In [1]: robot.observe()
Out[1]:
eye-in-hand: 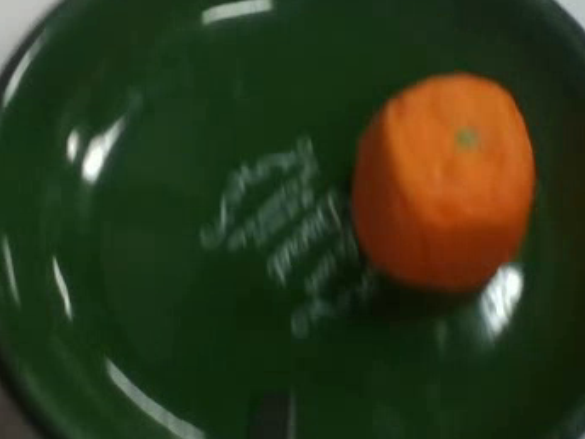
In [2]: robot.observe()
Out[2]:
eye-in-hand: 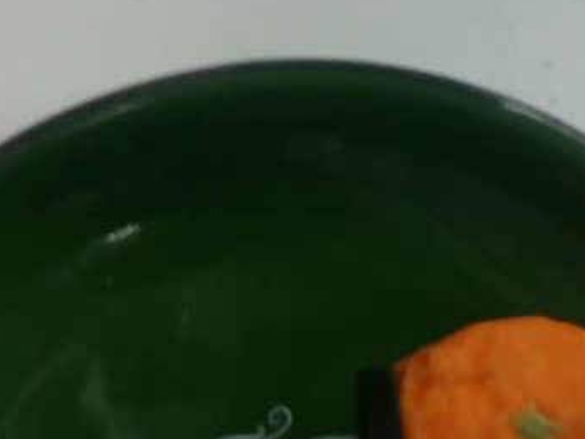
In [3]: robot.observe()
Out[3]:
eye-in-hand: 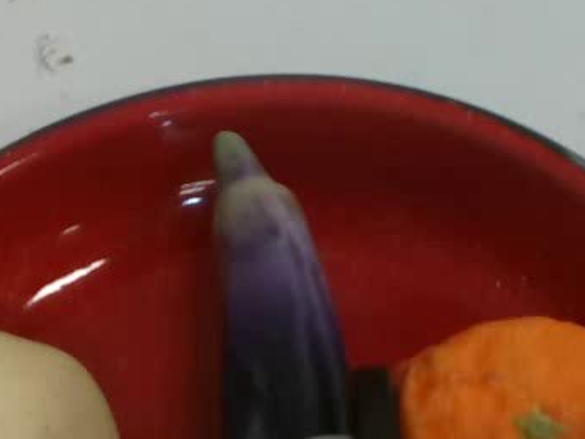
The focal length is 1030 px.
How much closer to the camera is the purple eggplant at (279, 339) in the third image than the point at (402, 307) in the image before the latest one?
1.3 inches.
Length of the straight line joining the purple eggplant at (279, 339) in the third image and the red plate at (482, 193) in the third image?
2.8 inches.
